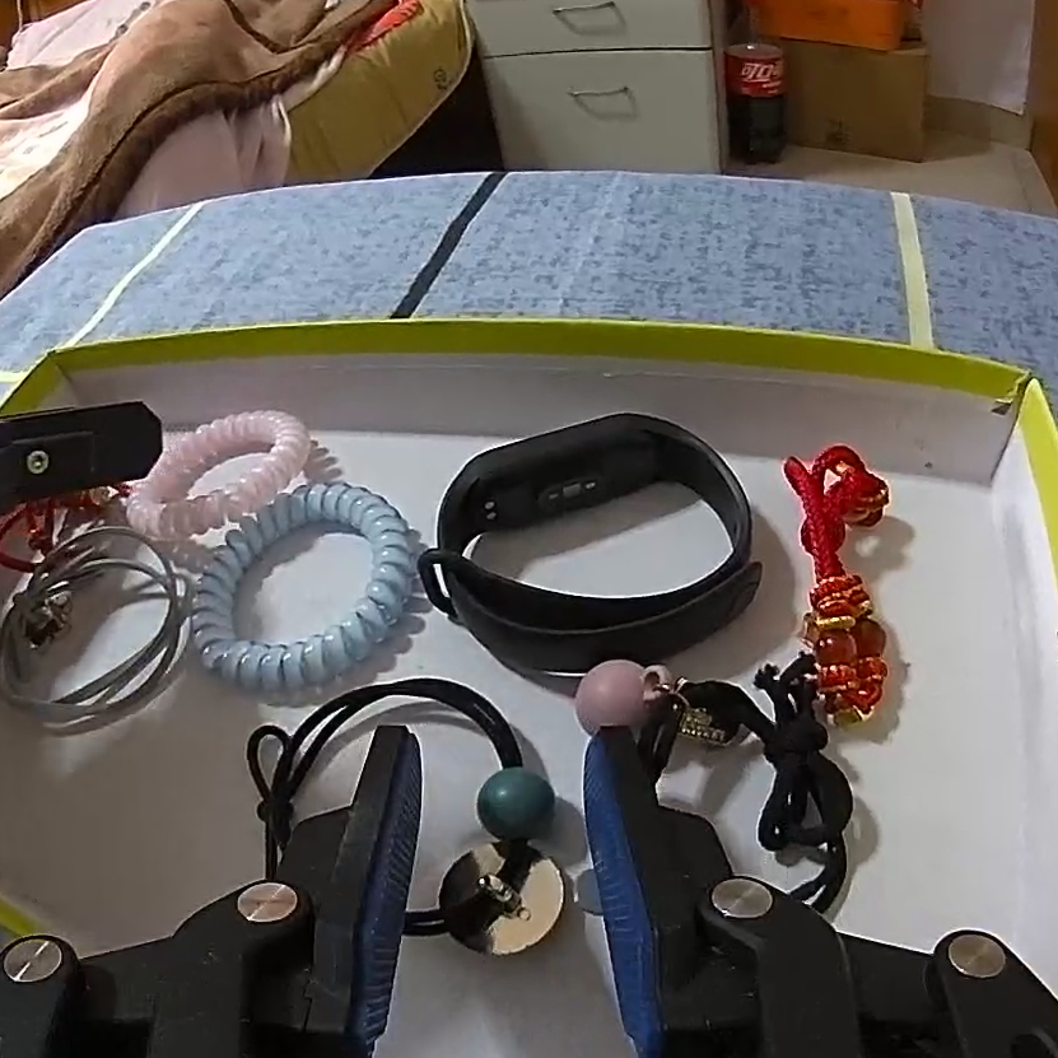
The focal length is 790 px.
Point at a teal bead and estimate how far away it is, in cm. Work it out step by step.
Pixel: (518, 806)
Edge pixels: (476, 804), (554, 804)
Size in the image = 554 - 476 = 78 px
True size ~ 1.3 cm
Distance = focal length * true size / size in the image = 790 * 1.3 / 78 = 13.2 cm
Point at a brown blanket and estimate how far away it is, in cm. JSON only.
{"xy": [24, 157], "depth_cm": 83.1}
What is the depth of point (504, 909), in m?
0.120
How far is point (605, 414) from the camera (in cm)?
18.0
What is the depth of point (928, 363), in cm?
14.4
